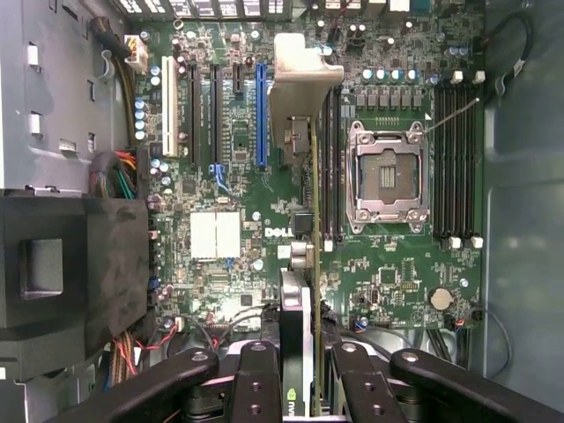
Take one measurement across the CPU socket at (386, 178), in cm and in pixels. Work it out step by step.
Real size ≈ 8.4 cm
Edges: (386, 131), (387, 222)
Apparent size = √((387 - 386)² + (222 - 131)²) = 91 px
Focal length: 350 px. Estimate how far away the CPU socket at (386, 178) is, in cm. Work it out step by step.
Depth = focal length · real size / apparent size = 350 · 8.4 / 91 = 32.3 cm
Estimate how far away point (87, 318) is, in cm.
20.7
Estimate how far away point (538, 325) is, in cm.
25.3
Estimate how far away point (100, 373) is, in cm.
26.1
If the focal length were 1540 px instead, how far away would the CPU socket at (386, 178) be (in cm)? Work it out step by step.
Depth = focal length · real size / apparent size = 1540 · 8.4 / 91 = 142.2 cm
